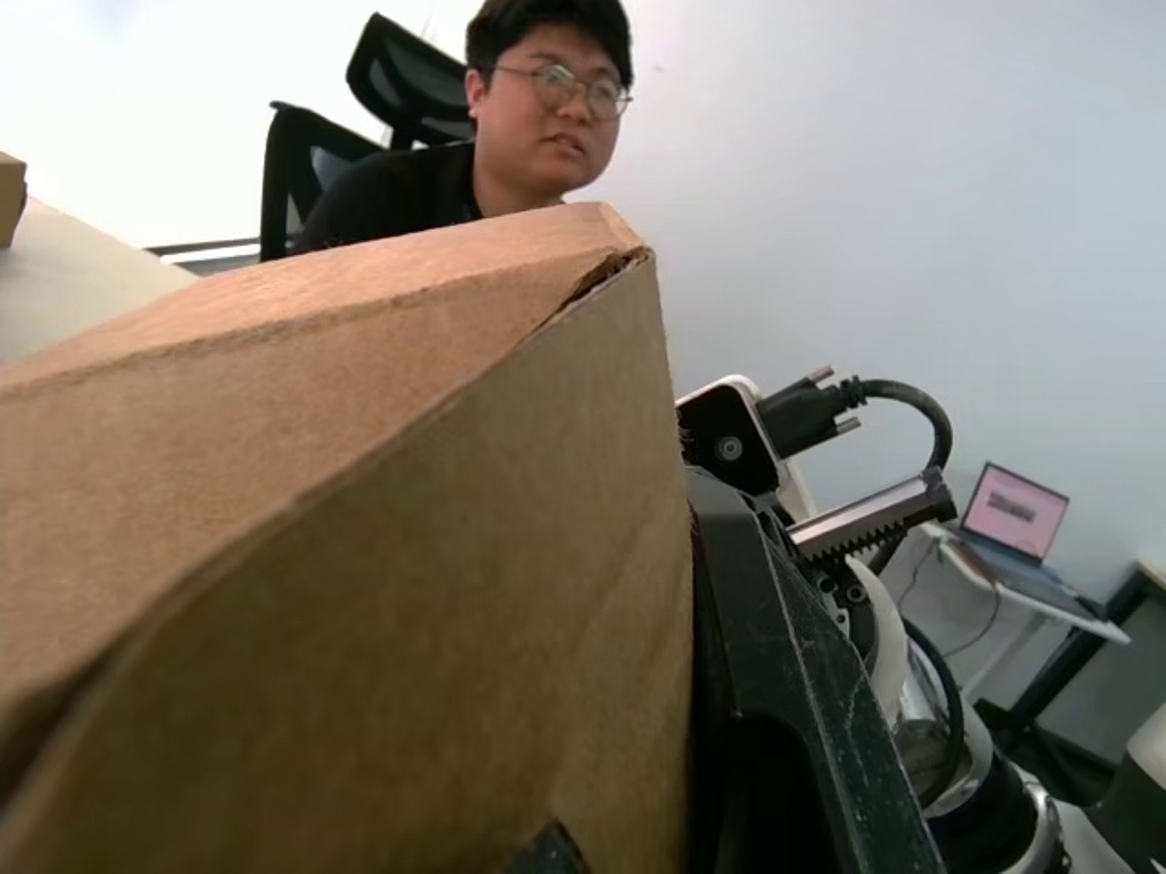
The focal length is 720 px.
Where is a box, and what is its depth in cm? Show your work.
Pixel: (13, 192)
Endpoints: (13, 159), (13, 235)
Size in the image = 235 - 159 = 76 px
True size: about 6.6 cm
Depth = focal length * true size / size in the image = 720 * 6.6 / 76 = 62.5 cm
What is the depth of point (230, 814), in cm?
4.1
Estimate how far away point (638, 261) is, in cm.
6.9
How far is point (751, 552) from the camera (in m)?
0.071
